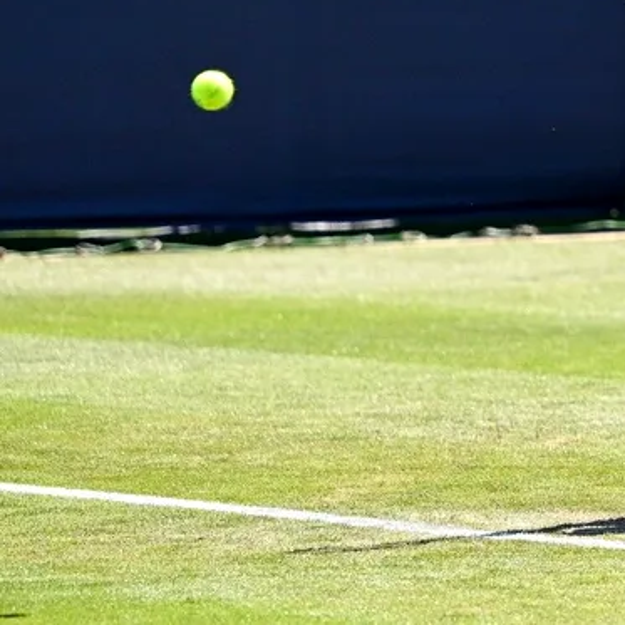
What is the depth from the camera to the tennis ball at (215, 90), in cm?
2006.2
